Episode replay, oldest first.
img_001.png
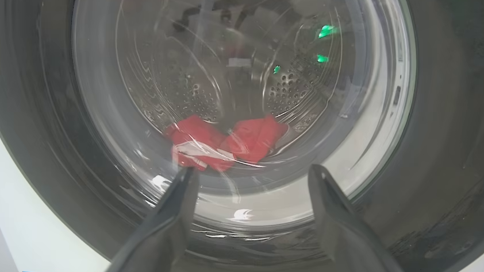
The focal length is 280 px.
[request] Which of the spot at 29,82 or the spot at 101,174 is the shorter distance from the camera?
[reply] spot at 29,82
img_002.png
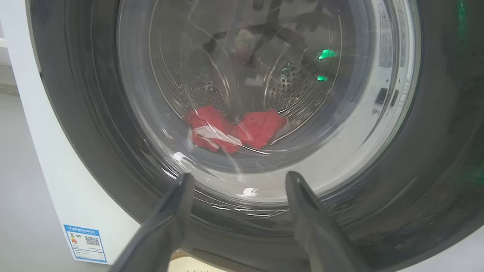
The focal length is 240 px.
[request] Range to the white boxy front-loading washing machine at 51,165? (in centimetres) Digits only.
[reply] 35.5
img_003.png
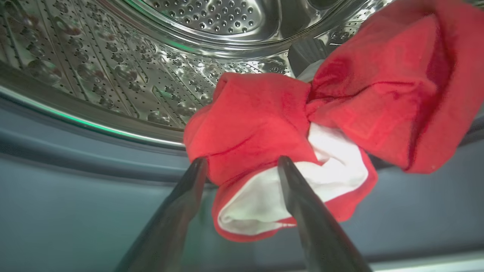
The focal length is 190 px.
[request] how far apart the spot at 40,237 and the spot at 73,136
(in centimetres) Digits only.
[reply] 6.2
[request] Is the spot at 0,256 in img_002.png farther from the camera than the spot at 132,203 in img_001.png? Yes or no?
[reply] yes
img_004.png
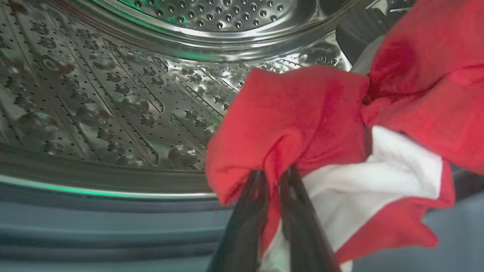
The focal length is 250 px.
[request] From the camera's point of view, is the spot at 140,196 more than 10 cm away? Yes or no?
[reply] yes
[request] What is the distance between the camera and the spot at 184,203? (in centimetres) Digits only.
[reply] 16.0
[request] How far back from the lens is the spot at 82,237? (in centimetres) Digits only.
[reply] 13.1
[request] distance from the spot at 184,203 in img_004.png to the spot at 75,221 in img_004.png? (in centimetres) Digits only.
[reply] 5.5
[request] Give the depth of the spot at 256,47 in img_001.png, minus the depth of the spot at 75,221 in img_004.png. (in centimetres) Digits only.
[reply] 20.4
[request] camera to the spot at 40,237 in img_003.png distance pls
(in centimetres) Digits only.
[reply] 8.5
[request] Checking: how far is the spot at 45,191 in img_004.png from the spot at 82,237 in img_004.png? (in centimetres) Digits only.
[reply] 2.9
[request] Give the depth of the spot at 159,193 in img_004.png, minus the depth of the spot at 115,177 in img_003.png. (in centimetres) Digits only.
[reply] 3.3
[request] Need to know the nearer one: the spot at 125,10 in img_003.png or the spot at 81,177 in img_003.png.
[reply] spot at 81,177 in img_003.png
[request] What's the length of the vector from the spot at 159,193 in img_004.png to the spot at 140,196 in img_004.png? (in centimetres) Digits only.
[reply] 1.0
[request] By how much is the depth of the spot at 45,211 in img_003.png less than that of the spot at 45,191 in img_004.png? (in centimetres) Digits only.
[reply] 4.0
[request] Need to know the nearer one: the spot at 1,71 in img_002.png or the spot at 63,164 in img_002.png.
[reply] spot at 63,164 in img_002.png
